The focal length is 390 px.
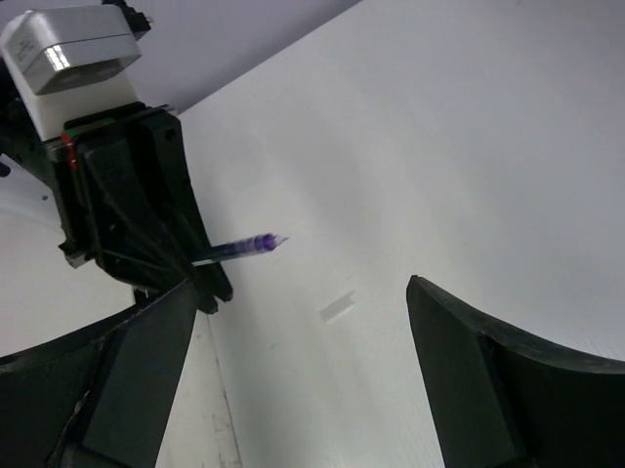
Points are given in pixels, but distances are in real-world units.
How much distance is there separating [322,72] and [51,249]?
564 mm

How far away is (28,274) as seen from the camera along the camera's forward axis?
26.79 inches

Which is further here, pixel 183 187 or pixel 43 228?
pixel 43 228

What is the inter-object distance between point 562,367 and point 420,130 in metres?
0.464

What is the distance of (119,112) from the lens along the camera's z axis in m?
0.217

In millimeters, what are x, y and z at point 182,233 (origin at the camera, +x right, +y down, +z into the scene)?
(-83, -2, 242)

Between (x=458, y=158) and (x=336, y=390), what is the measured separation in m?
0.298

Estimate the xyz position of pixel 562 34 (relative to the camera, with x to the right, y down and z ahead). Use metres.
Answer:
(0.304, -0.248, 0.467)

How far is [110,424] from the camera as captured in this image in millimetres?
87

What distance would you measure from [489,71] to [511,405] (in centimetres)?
51.4

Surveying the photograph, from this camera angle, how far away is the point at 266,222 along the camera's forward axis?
52.5 centimetres

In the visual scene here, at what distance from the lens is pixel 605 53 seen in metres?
0.438

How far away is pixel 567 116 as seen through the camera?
0.426 metres

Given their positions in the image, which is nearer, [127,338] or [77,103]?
[127,338]

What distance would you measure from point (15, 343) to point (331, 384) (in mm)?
551

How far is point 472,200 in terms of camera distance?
430mm

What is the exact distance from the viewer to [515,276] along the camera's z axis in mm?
383

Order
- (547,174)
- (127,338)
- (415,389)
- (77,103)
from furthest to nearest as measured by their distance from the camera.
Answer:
(547,174)
(415,389)
(77,103)
(127,338)

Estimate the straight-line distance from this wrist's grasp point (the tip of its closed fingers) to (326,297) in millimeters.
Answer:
306

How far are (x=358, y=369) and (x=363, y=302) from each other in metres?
0.071

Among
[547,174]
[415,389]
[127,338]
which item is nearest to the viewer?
[127,338]

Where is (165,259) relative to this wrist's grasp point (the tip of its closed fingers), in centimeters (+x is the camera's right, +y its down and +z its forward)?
(-8.4, -0.5, 8.2)

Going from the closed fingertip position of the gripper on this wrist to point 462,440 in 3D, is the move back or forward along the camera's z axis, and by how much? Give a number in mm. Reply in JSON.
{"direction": "back", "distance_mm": 54}

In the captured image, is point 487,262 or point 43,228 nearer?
point 487,262

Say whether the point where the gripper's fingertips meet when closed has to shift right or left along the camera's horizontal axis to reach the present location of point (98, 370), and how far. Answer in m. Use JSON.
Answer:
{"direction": "left", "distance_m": 0.041}

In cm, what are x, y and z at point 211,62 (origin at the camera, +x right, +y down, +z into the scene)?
(-17.7, -30.0, 66.1)

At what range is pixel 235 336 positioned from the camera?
0.475 meters
